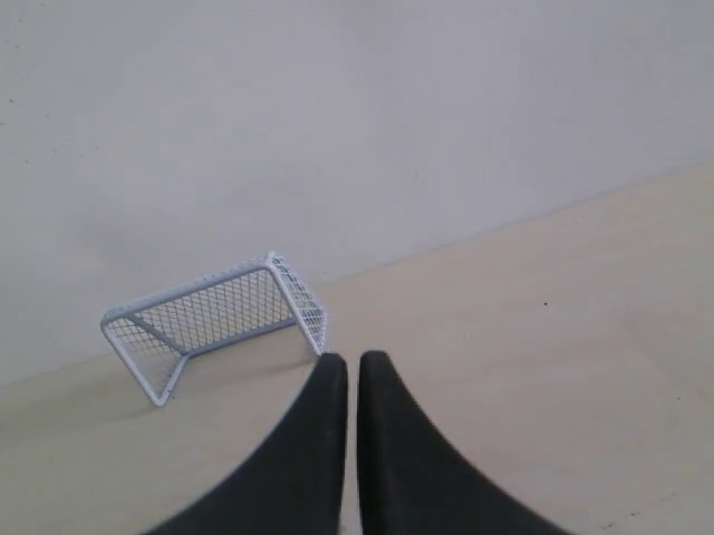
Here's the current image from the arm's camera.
Input: Is the spot at (179,378) or the spot at (696,240) the nearer one?
Output: The spot at (696,240).
Input: Is the spot at (262,288) or the spot at (601,326) the nearer one?
Output: The spot at (601,326).
Input: Is the spot at (378,62) or the spot at (358,513) the nearer one?
Output: The spot at (358,513).
